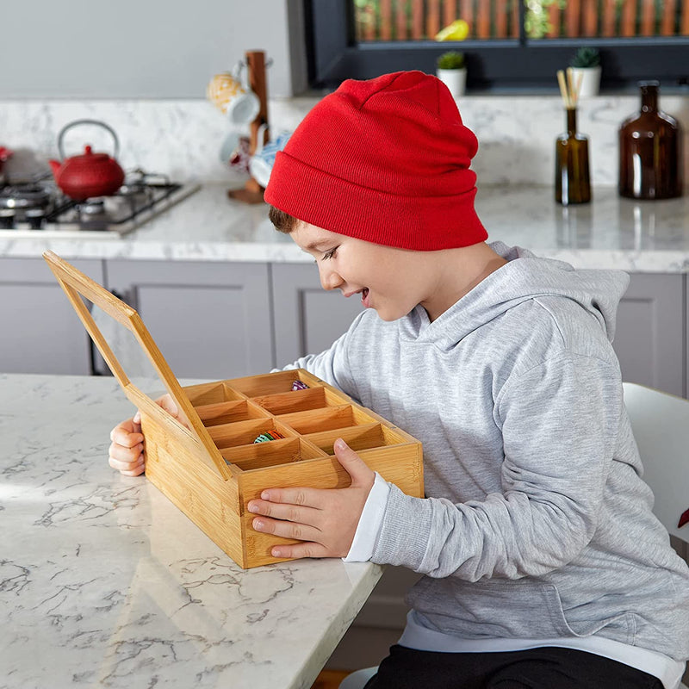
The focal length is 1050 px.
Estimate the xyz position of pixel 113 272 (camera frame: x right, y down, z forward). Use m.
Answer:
(-0.54, -0.17, 2.45)

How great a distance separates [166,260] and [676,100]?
1333mm

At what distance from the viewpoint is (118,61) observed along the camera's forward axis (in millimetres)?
2949

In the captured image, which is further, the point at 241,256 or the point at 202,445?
the point at 241,256

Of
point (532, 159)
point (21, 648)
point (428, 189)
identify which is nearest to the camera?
point (21, 648)

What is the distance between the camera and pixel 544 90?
111 inches

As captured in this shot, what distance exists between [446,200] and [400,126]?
108 millimetres

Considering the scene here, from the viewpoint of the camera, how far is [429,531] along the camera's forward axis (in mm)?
1047

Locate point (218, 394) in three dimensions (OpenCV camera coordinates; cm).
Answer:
(-15, 6, 127)

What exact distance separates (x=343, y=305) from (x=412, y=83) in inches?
46.4

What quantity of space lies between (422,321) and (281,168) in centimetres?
28

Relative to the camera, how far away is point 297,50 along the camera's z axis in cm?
289

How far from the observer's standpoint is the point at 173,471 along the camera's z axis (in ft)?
3.79

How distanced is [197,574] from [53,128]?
231 cm

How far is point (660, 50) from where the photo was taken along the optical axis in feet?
9.05

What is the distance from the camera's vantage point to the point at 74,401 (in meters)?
1.48

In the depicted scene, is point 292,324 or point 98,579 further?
point 292,324

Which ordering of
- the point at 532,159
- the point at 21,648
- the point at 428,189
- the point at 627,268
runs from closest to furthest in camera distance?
the point at 21,648 < the point at 428,189 < the point at 627,268 < the point at 532,159

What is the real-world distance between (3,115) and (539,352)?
92.4 inches

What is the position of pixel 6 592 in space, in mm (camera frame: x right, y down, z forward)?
(-317, 233, 989)

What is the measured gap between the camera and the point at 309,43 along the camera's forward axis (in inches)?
116

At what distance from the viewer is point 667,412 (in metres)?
1.39

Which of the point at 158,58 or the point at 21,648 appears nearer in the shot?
the point at 21,648
